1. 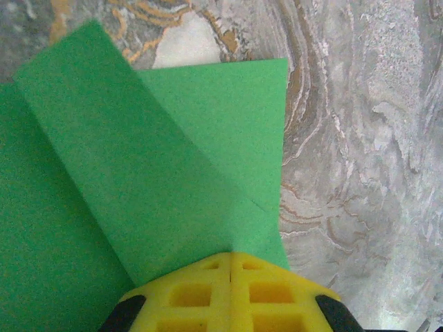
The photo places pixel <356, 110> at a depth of 13 cm.
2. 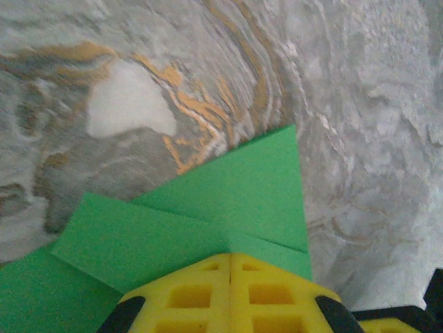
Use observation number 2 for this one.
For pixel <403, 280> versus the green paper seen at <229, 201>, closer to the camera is the green paper seen at <229, 201>.
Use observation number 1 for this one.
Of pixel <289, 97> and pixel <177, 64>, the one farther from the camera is pixel <289, 97>.
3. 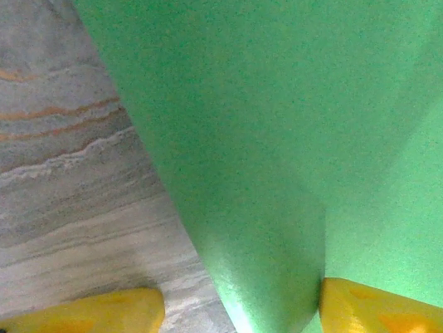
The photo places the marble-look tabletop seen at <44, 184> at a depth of 7 cm.
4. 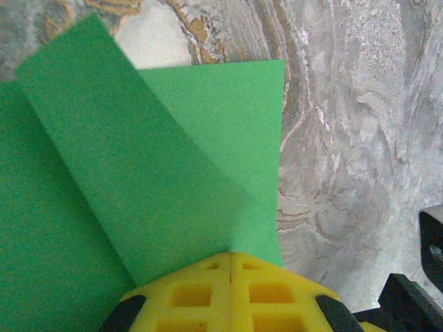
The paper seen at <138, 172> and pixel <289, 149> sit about 6 cm from each other.
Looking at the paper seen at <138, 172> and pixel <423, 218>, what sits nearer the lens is the paper seen at <138, 172>.
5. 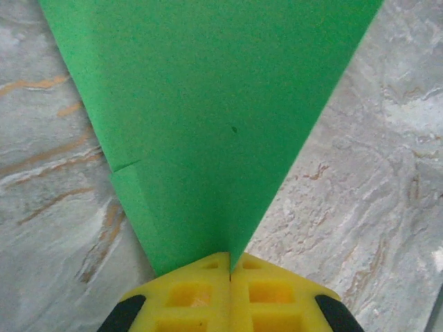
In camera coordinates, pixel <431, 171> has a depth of 18 cm.
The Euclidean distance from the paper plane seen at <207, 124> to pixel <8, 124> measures 5 cm.
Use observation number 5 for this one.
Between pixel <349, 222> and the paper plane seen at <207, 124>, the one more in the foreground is the paper plane seen at <207, 124>.
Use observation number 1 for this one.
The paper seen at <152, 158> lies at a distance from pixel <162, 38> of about 3 cm.
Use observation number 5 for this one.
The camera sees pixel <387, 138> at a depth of 15 cm.
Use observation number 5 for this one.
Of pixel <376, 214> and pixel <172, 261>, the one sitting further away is pixel <376, 214>.
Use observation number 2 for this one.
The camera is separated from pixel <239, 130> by 9 cm.
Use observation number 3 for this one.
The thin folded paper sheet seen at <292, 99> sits 7 cm from the camera.
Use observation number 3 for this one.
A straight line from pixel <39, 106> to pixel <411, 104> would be 8 cm long.
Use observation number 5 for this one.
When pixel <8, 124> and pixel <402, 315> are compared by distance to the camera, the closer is pixel <8, 124>.
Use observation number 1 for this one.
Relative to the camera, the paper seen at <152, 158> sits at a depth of 6 cm.
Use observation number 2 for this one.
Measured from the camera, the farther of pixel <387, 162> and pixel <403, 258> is pixel <403, 258>.
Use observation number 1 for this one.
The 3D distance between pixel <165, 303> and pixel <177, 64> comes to 6 cm.
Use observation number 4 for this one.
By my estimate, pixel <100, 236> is 6 cm from the camera.
